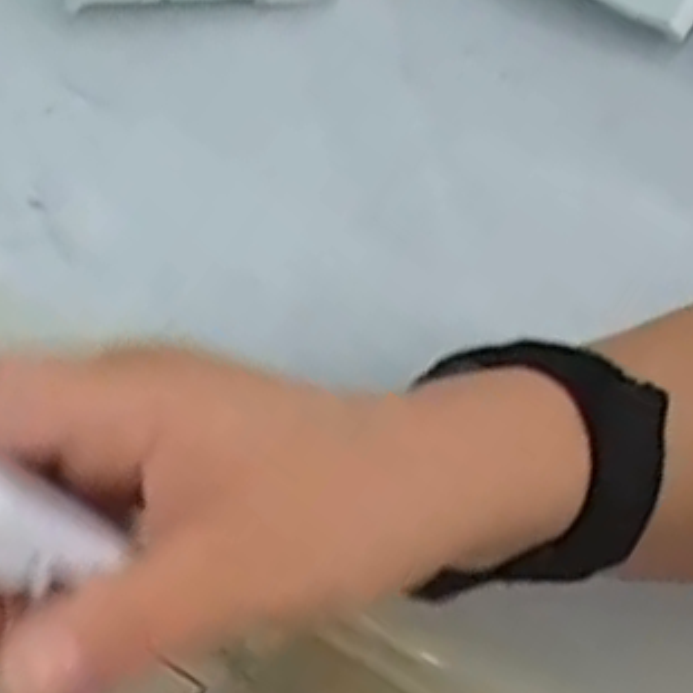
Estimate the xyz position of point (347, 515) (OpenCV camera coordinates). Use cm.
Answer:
(0.0, 3.5, 28.2)

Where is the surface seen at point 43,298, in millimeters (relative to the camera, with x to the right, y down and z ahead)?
(-105, -17, 464)

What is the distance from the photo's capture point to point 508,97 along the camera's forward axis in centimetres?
50.2

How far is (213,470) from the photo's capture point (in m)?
0.269

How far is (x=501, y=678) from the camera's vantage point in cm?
41.9

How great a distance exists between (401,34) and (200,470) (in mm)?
284

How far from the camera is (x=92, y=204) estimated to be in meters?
0.480

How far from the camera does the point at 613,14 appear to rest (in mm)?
515

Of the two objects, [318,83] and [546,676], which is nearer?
[546,676]

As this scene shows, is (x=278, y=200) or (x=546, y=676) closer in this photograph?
(x=546, y=676)

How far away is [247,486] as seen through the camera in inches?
10.71

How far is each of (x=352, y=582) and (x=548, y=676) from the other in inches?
6.36

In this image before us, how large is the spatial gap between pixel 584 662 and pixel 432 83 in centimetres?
21.5

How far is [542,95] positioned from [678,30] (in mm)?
56

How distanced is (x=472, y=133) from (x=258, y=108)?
0.079 meters

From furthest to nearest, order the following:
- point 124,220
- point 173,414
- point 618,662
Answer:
point 124,220, point 618,662, point 173,414

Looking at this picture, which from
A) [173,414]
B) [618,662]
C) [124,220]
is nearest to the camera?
[173,414]

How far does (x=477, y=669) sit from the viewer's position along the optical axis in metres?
0.419

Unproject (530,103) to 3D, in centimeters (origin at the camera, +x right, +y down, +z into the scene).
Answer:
(6.7, -8.9, 50.2)

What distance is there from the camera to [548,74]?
508mm

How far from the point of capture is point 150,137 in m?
0.491

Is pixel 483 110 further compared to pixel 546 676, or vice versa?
pixel 483 110

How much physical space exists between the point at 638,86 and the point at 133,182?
0.621 feet
